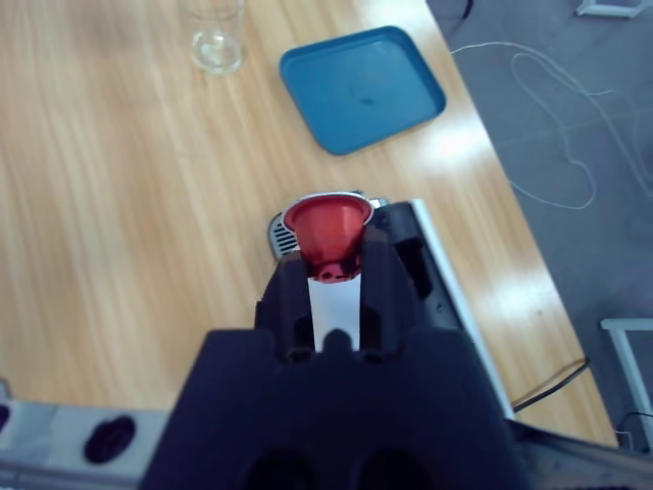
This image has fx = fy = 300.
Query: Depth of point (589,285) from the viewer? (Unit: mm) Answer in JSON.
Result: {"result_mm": 1563}
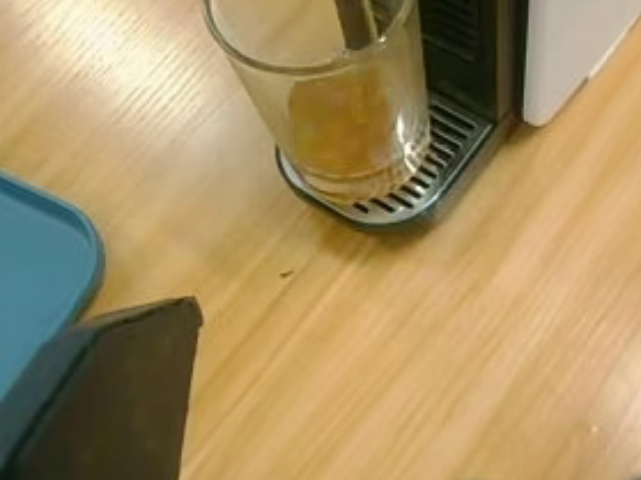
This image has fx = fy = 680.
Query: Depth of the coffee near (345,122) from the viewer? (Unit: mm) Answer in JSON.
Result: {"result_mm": 264}
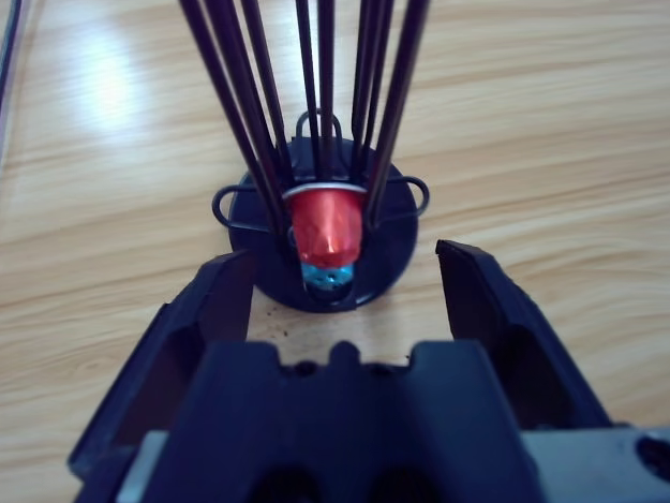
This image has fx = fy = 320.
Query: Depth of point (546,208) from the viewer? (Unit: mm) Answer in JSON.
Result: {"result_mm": 201}
